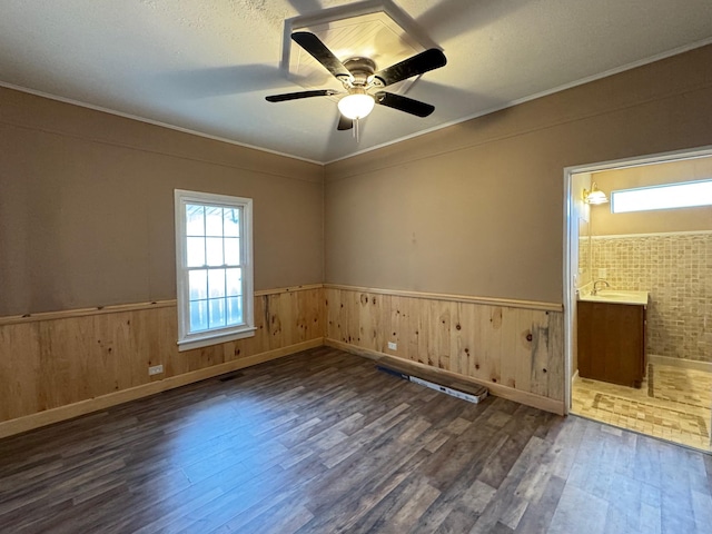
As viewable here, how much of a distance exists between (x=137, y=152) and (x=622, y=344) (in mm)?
5411

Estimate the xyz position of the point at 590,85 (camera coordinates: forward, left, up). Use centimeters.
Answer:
(256, -188, 146)

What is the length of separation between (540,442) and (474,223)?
2.00 m

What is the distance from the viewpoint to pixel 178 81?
2.52 meters

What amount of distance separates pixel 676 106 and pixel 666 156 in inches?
13.3

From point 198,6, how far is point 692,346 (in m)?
5.76

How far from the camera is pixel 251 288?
4.16 m

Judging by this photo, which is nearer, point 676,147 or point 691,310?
point 676,147

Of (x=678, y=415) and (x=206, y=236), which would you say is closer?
(x=678, y=415)

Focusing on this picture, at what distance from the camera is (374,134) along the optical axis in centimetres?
371

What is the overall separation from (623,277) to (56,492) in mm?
5985

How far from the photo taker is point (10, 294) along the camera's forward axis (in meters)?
2.62

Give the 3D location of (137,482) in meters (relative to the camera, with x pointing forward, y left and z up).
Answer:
(2.04, 1.39, -1.37)

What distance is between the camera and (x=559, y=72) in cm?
246

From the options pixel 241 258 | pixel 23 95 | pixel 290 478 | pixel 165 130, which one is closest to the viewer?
pixel 290 478

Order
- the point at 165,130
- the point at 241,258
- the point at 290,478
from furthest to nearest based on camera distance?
the point at 241,258
the point at 165,130
the point at 290,478

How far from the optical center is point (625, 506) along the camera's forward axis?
1.79 meters

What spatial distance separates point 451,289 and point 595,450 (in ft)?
5.77

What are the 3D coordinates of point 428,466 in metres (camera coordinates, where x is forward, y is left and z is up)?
(2.16, -0.49, -1.35)

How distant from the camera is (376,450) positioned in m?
2.36

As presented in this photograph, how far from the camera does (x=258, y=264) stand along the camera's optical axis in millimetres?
4234

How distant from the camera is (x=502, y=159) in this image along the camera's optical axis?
3.09 meters

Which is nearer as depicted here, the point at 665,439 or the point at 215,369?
the point at 665,439
